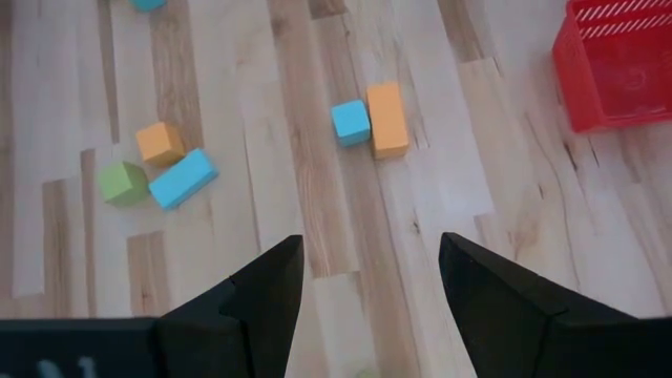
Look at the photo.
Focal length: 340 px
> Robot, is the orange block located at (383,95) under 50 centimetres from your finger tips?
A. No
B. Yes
B
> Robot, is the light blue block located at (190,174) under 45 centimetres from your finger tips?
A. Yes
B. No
A
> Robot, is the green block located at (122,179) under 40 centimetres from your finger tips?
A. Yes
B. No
A
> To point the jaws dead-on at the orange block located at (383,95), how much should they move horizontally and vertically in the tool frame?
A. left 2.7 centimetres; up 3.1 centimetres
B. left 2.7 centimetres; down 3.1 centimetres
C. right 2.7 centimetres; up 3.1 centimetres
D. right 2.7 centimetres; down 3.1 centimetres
C
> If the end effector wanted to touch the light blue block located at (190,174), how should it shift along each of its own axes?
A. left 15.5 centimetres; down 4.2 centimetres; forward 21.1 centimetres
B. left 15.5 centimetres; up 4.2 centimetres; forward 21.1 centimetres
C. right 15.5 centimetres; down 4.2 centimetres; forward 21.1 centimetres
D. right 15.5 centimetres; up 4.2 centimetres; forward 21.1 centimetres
A
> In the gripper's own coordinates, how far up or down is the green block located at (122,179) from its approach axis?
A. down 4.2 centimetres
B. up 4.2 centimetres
A
